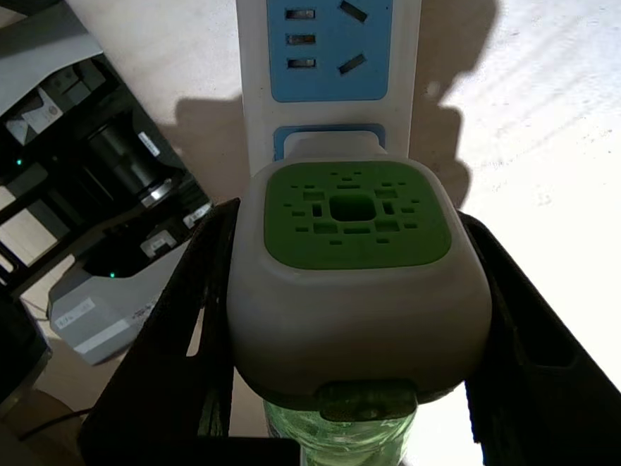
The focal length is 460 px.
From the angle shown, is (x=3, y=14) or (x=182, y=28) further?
(x=3, y=14)

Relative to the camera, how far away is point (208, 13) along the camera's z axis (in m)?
0.17

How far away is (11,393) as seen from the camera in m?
0.35

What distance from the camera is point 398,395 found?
0.08 m

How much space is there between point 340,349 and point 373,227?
24 mm

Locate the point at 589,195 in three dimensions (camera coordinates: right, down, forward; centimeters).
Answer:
(11.5, -1.5, 18.6)

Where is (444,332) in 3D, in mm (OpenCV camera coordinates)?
(23, 17, 77)

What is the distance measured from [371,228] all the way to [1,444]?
13.87 inches

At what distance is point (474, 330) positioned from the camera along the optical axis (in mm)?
79

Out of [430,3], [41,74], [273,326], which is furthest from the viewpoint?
[41,74]

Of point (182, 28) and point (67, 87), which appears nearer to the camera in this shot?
point (182, 28)

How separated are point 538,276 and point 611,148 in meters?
0.06

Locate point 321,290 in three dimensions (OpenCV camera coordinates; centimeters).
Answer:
(0.2, 1.0, 7.6)

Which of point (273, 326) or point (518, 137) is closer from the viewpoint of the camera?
point (273, 326)

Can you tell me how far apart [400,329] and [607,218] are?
161 millimetres

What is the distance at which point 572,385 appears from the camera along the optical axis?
0.07 m

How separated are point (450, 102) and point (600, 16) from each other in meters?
0.06

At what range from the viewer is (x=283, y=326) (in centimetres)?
7.5

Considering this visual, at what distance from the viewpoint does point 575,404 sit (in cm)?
6.8

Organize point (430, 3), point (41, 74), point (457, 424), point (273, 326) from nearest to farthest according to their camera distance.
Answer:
1. point (273, 326)
2. point (430, 3)
3. point (457, 424)
4. point (41, 74)

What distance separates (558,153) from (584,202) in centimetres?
2.6

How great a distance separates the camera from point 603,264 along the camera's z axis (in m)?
0.20

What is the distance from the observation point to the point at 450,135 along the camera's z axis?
0.18 m
